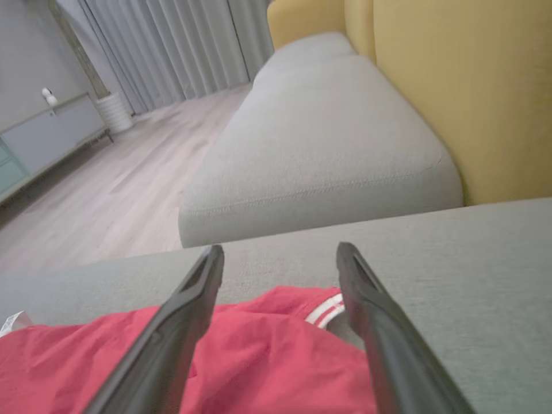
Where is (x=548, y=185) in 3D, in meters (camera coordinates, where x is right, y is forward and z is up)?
(0.375, 0.380, 0.030)

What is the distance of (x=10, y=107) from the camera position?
7.566 feet

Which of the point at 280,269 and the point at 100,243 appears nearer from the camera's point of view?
the point at 280,269

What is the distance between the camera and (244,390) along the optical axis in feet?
0.545

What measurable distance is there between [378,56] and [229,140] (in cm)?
83.0

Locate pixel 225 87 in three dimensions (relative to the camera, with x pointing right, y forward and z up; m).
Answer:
(-0.617, 3.552, 1.448)

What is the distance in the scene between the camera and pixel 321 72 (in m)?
1.114

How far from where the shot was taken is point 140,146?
8.003ft

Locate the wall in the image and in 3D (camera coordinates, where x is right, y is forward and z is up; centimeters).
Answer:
[11, 51], at (-223.1, 237.7, 131.6)

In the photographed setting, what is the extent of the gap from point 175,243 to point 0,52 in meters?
2.605

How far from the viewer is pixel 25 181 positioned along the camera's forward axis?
196.5 cm

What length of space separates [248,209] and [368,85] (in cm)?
57.4

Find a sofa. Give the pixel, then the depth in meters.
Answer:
(322, 137), 0.620 meters

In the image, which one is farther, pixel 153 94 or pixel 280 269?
pixel 153 94

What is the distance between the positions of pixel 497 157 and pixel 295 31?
7.905 feet

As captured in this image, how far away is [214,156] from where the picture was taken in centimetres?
72.4

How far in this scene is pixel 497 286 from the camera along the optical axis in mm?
225

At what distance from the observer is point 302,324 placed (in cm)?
17.8
